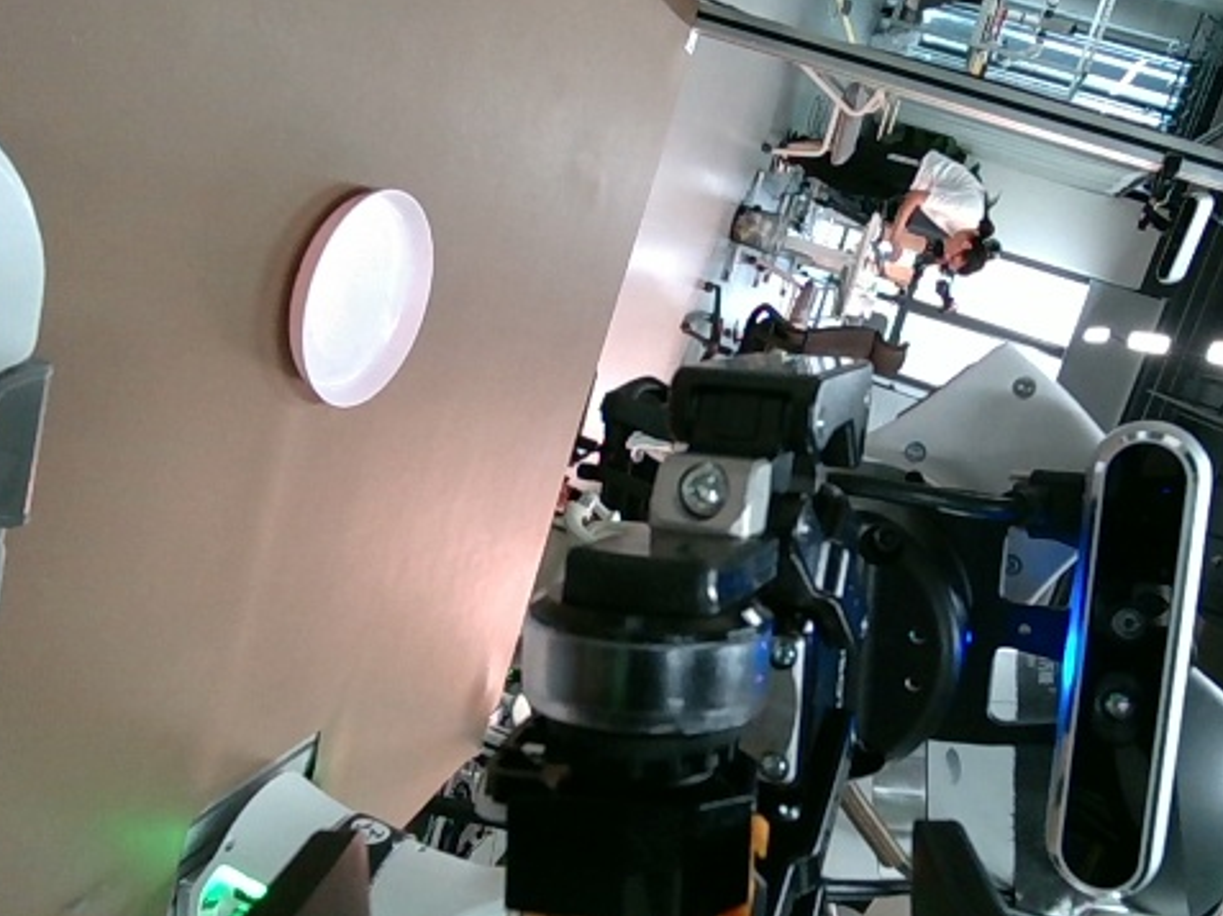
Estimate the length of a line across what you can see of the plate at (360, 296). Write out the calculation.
Actual size ≈ 18.0 cm
Edge pixels: (328, 401), (392, 189)
Apparent size = √((392 - 328)² + (401 - 189)²) = 221 px
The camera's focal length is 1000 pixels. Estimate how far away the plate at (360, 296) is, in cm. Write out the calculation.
Distance = focal length × actual size / apparent size = 1000 × 18.0 / 221 = 81.4 cm
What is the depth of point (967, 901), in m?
0.12
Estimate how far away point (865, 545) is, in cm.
24.7
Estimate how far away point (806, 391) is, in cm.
20.7
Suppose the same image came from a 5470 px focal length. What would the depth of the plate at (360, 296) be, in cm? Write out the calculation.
Distance = focal length × actual size / apparent size = 5470 × 18.0 / 221 = 445.5 cm
